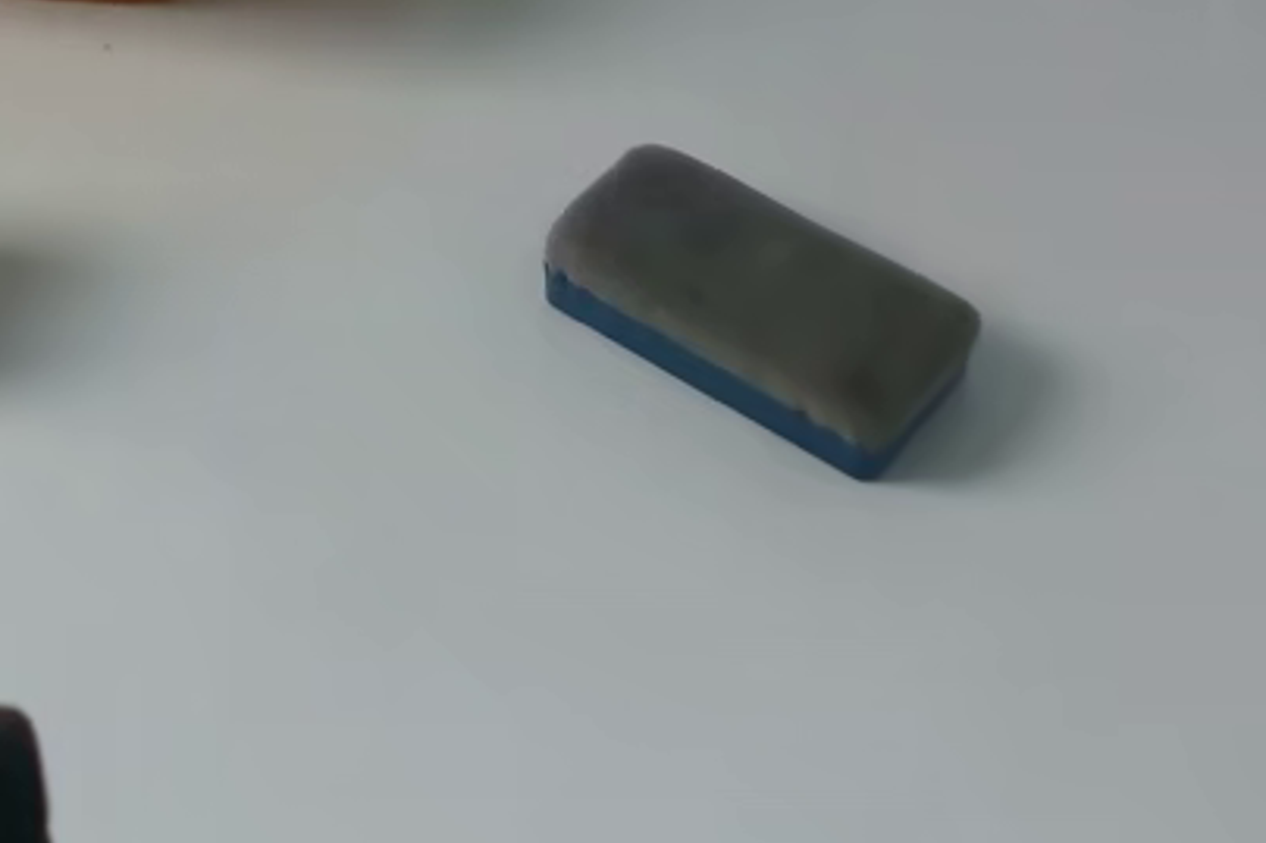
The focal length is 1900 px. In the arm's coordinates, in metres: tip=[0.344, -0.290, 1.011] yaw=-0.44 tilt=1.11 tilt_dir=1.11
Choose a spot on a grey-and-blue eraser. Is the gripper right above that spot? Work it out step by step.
Grey-and-blue eraser: at (756, 308)
Spot straight below the gripper: below the image
Error right in the image ~ 0.027 m
Error up in the image ~ 0.254 m
Image right, in the arm's axes = (cos(yaw), sin(yaw)) = (cos(-0.44), sin(-0.44)) = (0.905, -0.426)
Image up, in the arm's axes = (-sin(yaw), cos(yaw)) = (0.426, 0.905)
Move = error right * image right + error up * image up = 0.027 * (0.905, -0.426) + 0.254 * (0.426, 0.905) = (0.133, 0.218) m
New position = tip + move = (0.344, -0.290) + (0.133, 0.218) = (0.477, -0.072) m
Distance to move = sqrt(0.133**2 + 0.218**2) = 0.255 m
Lined up (within 0.02 m)? 0.255 >= 0.02, so no
